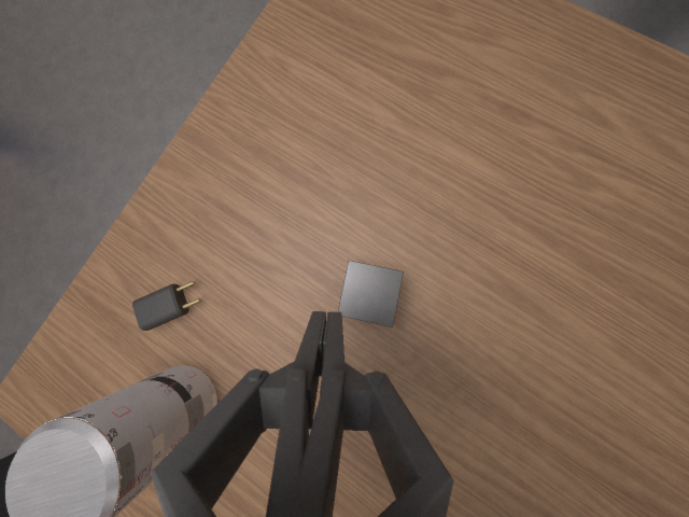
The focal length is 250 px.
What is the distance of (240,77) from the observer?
288mm

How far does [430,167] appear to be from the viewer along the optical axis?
10.29 inches

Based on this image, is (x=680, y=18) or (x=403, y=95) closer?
(x=403, y=95)

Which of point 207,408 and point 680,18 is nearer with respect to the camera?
point 207,408

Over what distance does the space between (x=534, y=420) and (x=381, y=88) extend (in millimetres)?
360

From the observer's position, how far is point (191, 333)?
10.47 inches

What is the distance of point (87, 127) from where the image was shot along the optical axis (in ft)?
4.127

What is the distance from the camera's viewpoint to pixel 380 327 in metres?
0.251

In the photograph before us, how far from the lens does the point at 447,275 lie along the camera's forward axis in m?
0.250

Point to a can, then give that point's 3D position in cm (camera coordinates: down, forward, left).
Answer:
(107, 447), at (11.4, 15.3, 14.4)

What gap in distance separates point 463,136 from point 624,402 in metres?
0.288

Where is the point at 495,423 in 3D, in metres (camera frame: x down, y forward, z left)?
(0.153, 0.235, -0.140)

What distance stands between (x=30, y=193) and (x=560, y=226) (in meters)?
2.045

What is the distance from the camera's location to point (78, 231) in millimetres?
1210

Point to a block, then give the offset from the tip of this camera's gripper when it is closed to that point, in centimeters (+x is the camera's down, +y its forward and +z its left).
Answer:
(370,293), offset (-0.9, 6.8, -3.1)

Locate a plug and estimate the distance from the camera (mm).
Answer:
(162, 306), 252 mm

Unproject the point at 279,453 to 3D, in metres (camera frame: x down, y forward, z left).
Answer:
(0.049, 0.064, 0.016)

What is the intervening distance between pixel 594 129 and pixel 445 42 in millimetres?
176

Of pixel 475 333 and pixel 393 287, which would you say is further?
pixel 475 333

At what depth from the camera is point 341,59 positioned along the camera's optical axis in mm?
280
